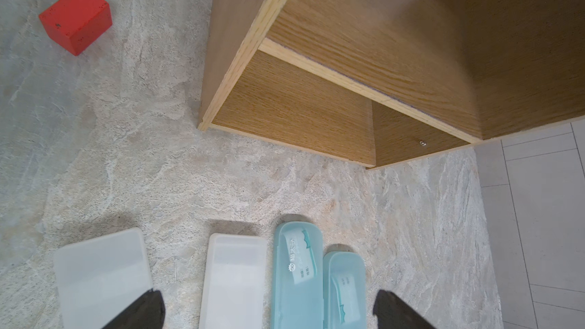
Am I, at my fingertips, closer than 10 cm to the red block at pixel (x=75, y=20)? no
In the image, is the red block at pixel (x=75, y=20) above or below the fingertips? above
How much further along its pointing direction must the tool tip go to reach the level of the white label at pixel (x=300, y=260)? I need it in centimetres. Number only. 16.0
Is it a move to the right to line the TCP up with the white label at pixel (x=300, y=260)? yes
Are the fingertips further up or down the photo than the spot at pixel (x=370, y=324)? up
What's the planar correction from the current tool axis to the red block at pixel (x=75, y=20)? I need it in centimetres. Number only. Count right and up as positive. -19.0, 10.8
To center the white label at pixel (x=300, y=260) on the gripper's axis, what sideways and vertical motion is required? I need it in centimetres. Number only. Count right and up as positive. 4.1, -15.5
